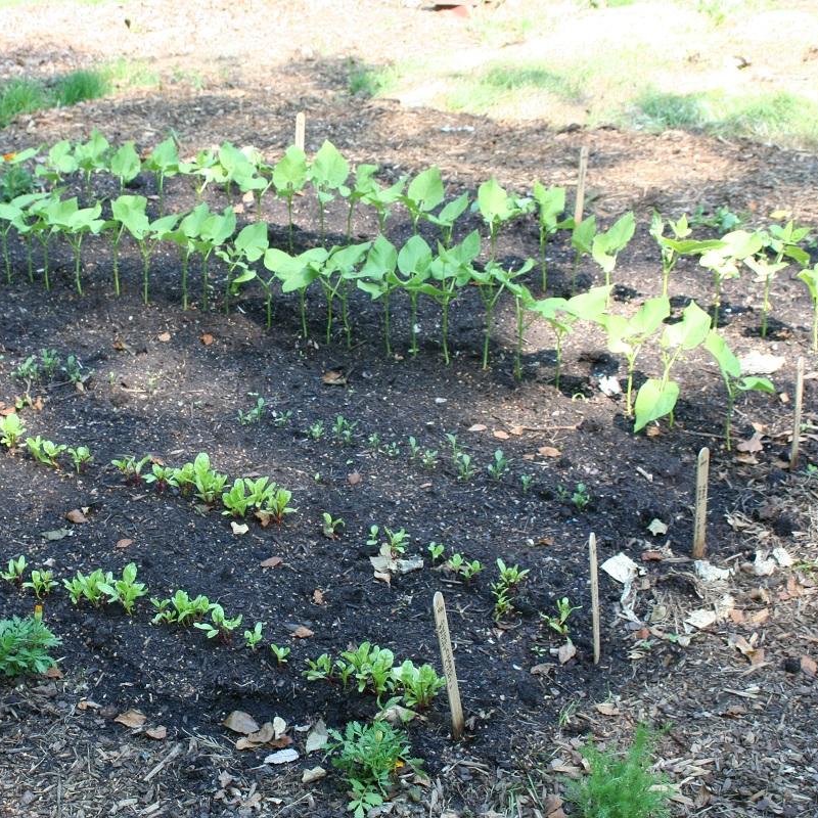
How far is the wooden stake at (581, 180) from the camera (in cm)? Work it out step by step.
Endpoints: (584, 145), (577, 224)
True size: about 33.6 cm
Size in pixels = sqrt((584 - 577)^2 + (224 - 145)^2) = 79 px
Focal length: about 1120 px
Depth = focal length * true size / size in pixels = 1120 * 33.6 / 79 = 476.4 cm
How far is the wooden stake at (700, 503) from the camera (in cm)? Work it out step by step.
Endpoints: (704, 446), (698, 559)
True size: about 31.3 cm
Size in pixels = sqrt((704 - 698)^2 + (559 - 446)^2) = 113 px
Depth = focal length * true size / size in pixels = 1120 * 31.3 / 113 = 310.2 cm
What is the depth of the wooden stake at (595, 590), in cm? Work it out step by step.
Endpoints: (592, 533), (597, 664)
True size: about 32.6 cm
Size in pixels = sqrt((597 - 592)^2 + (664 - 533)^2) = 131 px
Depth = focal length * true size / size in pixels = 1120 * 32.6 / 131 = 278.7 cm
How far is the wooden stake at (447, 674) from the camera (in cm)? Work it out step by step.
Endpoints: (436, 591), (460, 738)
True size: about 33.6 cm
Size in pixels = sqrt((460 - 436)^2 + (738 - 591)^2) = 149 px
Depth = focal length * true size / size in pixels = 1120 * 33.6 / 149 = 252.6 cm
